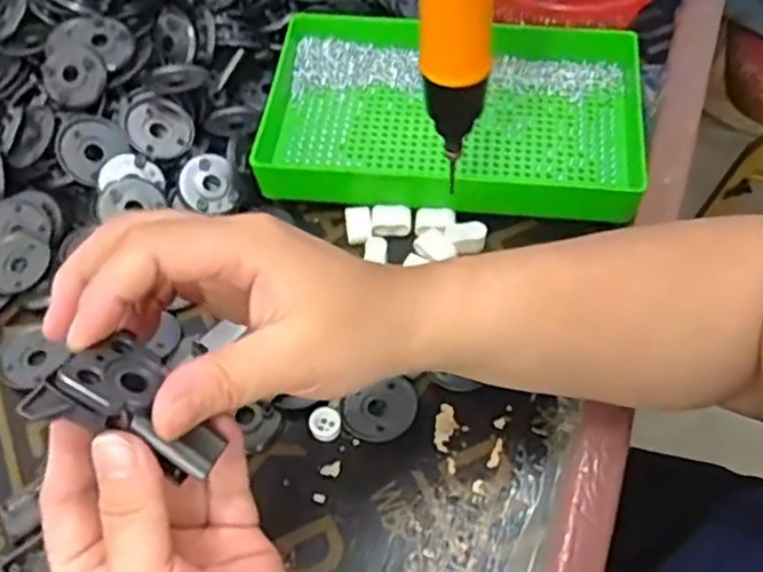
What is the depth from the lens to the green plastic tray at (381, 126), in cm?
49.2
